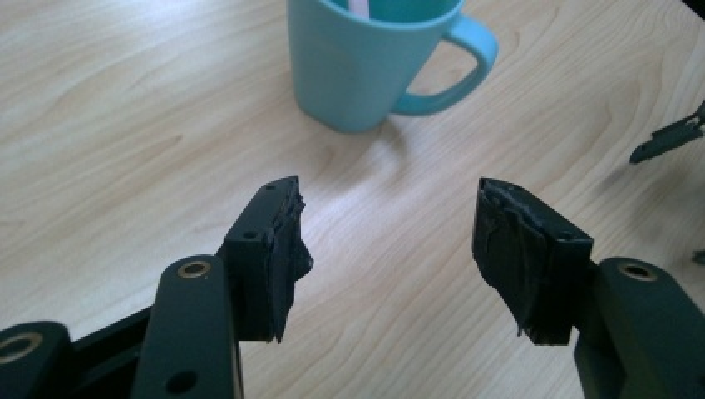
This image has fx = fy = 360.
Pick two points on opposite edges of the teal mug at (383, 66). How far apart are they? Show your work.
Physical size ≈ 11.2 cm
Edges: (291, 66), (491, 66)
Size in the image = 491 - 291 = 200 px
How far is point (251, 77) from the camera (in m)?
0.250
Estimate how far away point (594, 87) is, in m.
0.315
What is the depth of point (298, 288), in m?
0.203
